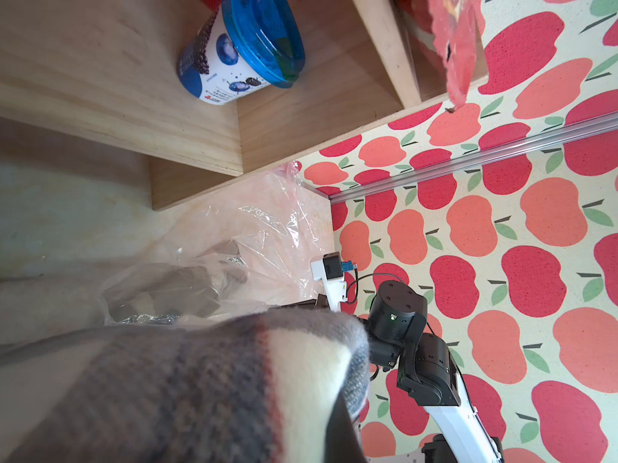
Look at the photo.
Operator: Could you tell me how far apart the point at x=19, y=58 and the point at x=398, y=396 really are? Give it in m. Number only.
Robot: 1.076
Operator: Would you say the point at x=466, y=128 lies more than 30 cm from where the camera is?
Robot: yes
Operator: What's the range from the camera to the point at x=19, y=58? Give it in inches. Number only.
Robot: 6.8
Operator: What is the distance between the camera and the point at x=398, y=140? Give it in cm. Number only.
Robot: 73.5
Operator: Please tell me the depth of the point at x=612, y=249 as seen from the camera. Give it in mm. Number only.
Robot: 646
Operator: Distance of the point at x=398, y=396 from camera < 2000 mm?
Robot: yes
